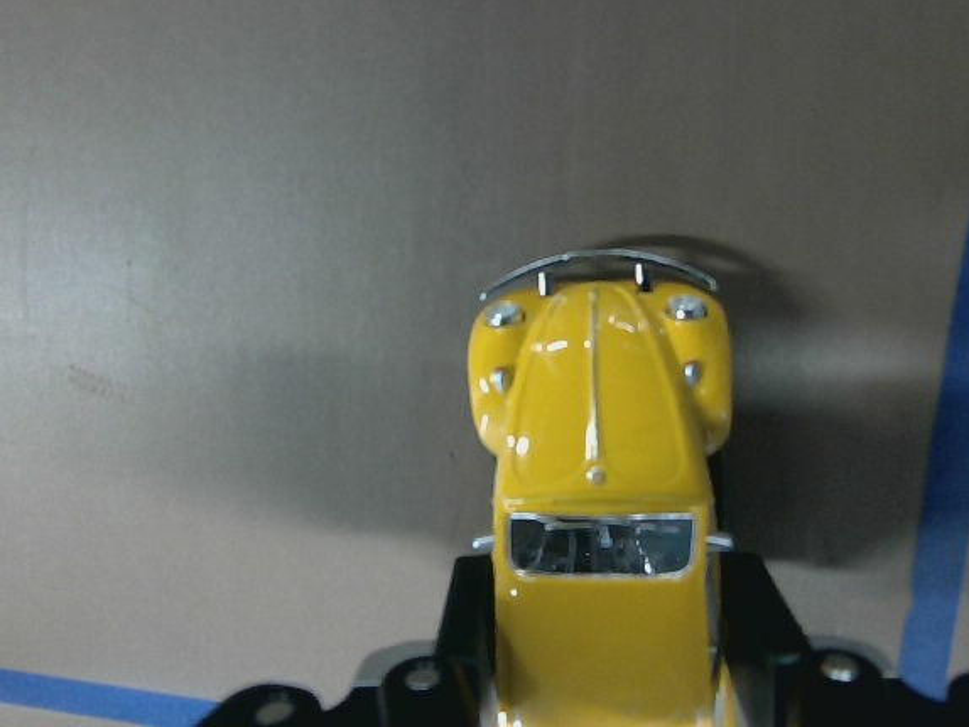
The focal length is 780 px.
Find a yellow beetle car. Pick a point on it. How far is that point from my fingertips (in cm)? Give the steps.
Where the fingertips would meet: pixel (605, 605), depth ≈ 16.0 cm
Yellow beetle car: pixel (598, 368), depth ≈ 13.1 cm
Forward = object depth − fingertip depth = 13.1 − 16.0 = -2.9 cm
Right of the fingertips ≈ -0.3 cm
Down from the fingertips ≈ -5.0 cm
Distance = √(forward² + right² + down²) = √((-2.9)² + (-0.3)² + (-5.0)²) = 5.8 cm
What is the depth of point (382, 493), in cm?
17.6
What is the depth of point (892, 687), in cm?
10.7
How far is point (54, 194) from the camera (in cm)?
17.3
